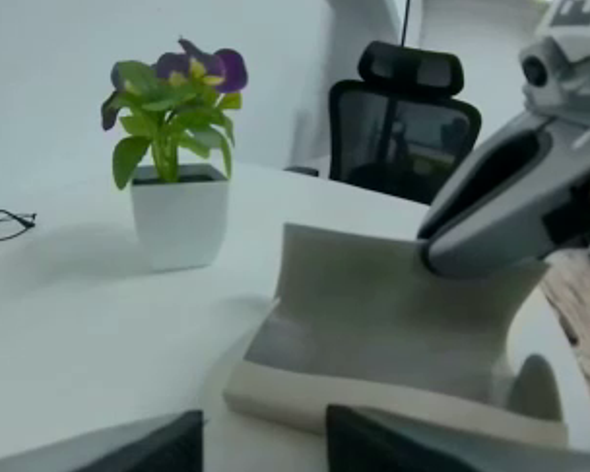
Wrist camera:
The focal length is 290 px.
Operator: the depth at the surface at [200, 133]?
Robot: around 16.7 centimeters
Operator: What distance separates the surface at [361, 173] from the camera?
Robot: around 100.2 centimeters
Operator: Work out whether the surface at [16, 317] or the surface at [16, 185] is the more distant one.
Robot: the surface at [16, 185]
Operator: Which one is more distant from the lens: the surface at [486, 78] or the surface at [212, 74]?
Robot: the surface at [486, 78]
